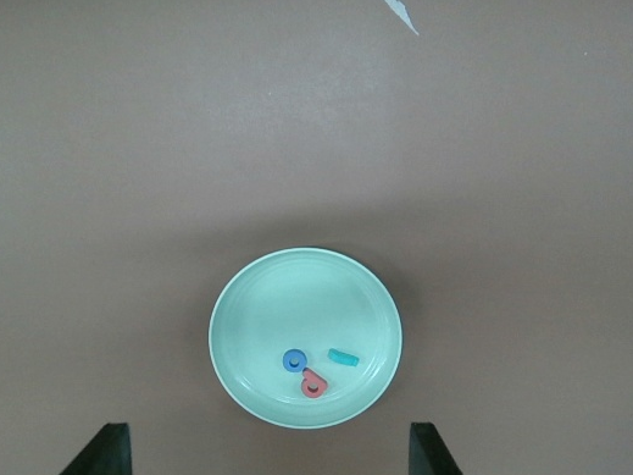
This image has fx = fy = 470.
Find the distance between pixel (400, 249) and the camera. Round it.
roughly 19 inches
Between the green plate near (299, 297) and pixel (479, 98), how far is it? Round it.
roughly 10 inches
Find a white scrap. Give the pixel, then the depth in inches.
(398, 7), 18 inches
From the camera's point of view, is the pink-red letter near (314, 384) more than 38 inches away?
no
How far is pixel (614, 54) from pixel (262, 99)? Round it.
roughly 13 inches
